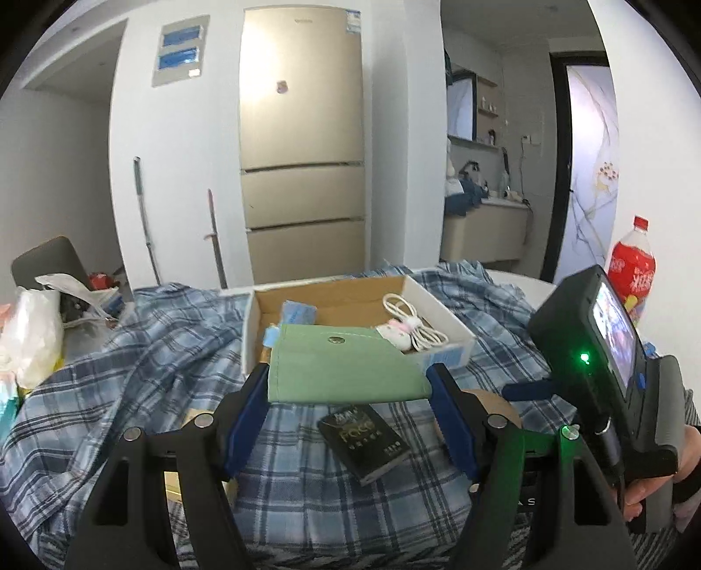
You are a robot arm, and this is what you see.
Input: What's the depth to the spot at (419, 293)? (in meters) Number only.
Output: 0.384
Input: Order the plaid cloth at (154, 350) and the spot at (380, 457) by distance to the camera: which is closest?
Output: spot at (380, 457)
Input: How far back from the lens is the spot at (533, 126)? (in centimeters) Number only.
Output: 141.2
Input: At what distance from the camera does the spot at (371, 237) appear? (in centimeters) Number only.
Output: 178.8
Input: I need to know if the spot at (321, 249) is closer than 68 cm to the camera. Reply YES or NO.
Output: NO.
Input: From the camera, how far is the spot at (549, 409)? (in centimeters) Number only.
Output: 20.6
